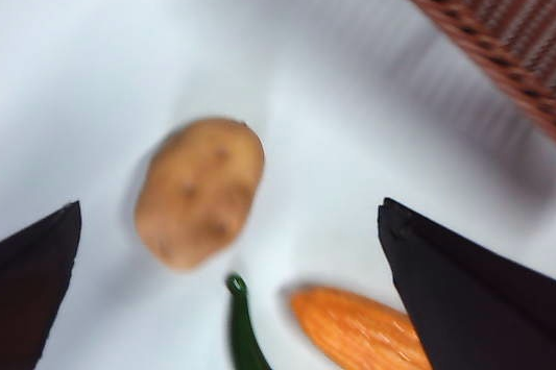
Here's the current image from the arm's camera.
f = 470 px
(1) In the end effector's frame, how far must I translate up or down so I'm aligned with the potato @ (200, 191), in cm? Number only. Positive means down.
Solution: 5.5
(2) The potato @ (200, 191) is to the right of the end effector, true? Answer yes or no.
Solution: No
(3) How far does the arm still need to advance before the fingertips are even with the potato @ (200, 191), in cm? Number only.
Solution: 11.4
